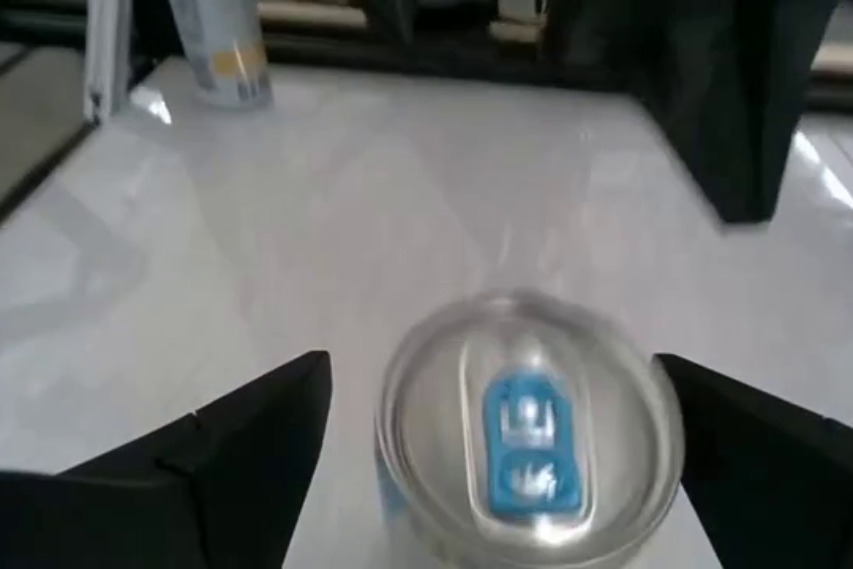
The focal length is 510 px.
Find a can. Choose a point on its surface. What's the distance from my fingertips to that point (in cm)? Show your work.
Where the fingertips would meet: at (496, 375), depth ≈ 10.9 cm
Can: at (215, 22), depth ≈ 36.1 cm
Ahead = object depth - fingertip depth = 36.1 - 10.9 = 25.2 cm
Right of the fingertips ≈ -17.5 cm
Down from the fingertips ≈ -20.7 cm
Straight-line distance = sqrt(ahead^2 + right^2 + down^2) = sqrt(25.2^2 + (-17.5)^2 + (-20.7)^2) = 37.0 cm
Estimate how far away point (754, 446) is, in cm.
7.5
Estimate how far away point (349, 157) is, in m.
0.377
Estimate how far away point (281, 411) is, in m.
0.081
